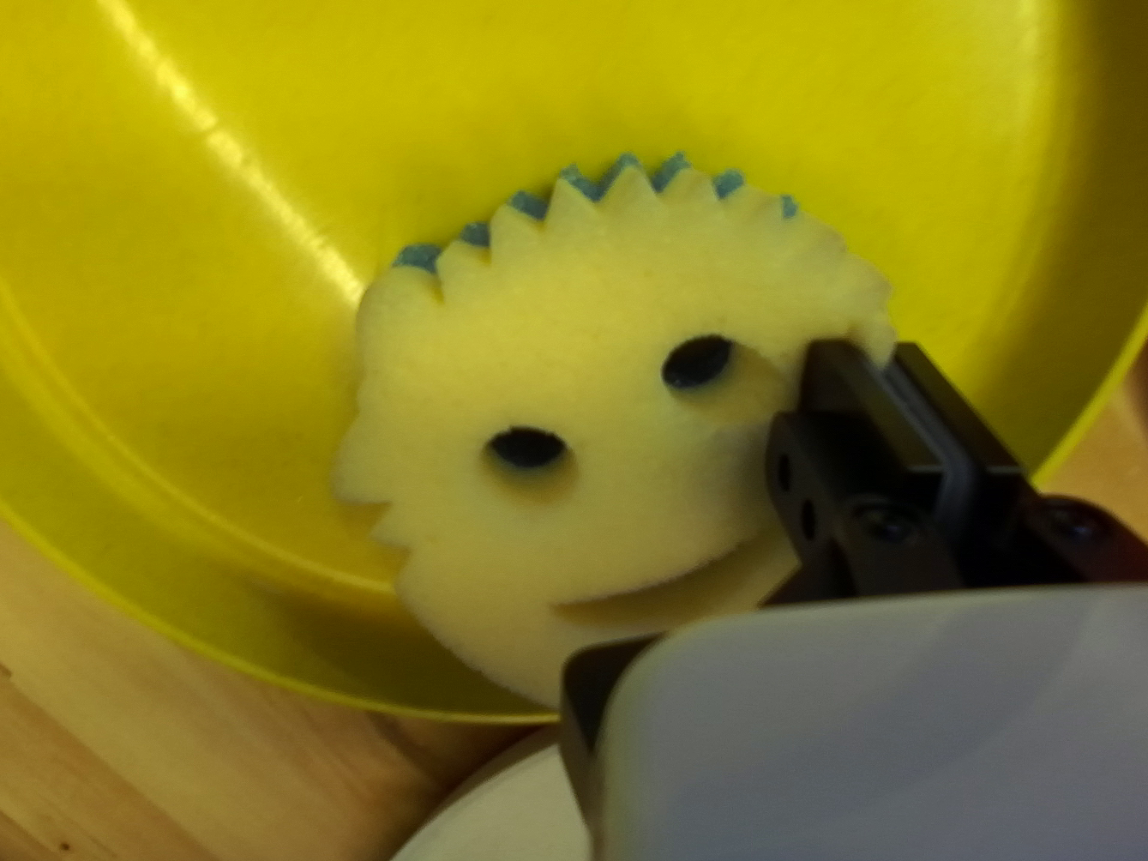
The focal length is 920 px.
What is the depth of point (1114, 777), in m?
0.065
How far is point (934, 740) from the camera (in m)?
0.068
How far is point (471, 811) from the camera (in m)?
0.234
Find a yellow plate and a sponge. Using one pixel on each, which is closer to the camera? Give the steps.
Yellow plate: at (188, 279), depth ≈ 19.2 cm
Sponge: at (600, 400), depth ≈ 15.8 cm
Compare the depths: 15.8 < 19.2
Closer: sponge
